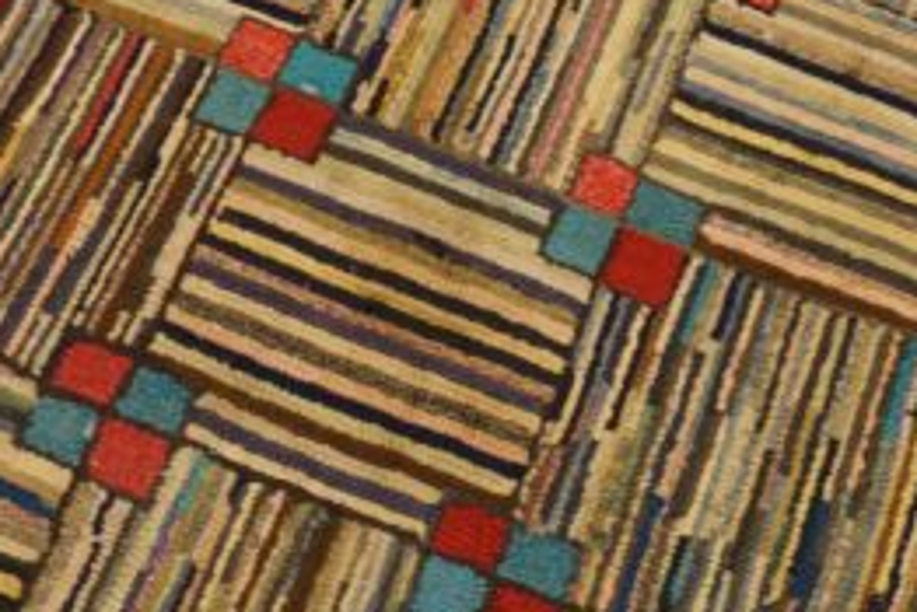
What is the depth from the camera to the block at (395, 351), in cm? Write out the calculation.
Opposite edges: (190, 247), (556, 400)
True size parallel to the image plane ~ 26.6 cm
Apparent size = sqrt((556 - 190)**2 + (400 - 247)**2) = 397 px
Focal length ~ 1630 px
Distance from the camera = focal length * true size / apparent size = 1630 * 26.6 / 397 = 109.2 cm
